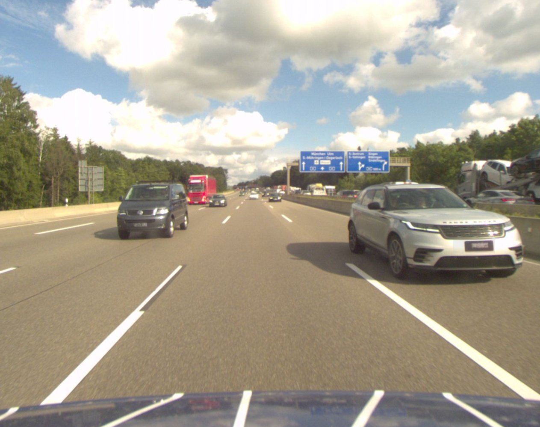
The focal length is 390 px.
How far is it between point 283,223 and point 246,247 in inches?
331

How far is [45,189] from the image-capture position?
70.8 meters

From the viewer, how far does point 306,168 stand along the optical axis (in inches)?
3087

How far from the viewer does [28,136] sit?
5406cm

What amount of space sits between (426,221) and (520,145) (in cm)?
5618

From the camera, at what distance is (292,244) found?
12.2 m

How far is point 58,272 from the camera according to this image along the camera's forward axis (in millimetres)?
8491

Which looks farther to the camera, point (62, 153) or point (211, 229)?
point (62, 153)

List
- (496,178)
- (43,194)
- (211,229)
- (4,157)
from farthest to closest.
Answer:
(43,194), (4,157), (496,178), (211,229)

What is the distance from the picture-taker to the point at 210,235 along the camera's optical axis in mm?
15110

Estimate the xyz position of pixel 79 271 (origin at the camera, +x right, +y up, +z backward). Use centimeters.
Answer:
(-430, -130, -855)

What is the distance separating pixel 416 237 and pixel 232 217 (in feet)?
57.1

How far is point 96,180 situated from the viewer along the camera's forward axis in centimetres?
3865

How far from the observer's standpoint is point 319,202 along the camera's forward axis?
125 ft

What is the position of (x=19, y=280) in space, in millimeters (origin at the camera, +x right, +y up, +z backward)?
(-5105, -1345, -7653)

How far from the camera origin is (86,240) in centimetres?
1427

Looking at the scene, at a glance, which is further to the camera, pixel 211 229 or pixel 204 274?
pixel 211 229

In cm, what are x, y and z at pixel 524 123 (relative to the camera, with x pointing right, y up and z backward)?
(3436, 1227, -5464)

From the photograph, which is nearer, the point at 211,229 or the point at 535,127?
the point at 211,229

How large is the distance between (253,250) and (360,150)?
234ft

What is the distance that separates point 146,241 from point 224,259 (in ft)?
15.9

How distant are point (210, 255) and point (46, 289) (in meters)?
4.31

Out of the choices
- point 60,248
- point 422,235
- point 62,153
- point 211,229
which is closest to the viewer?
point 422,235
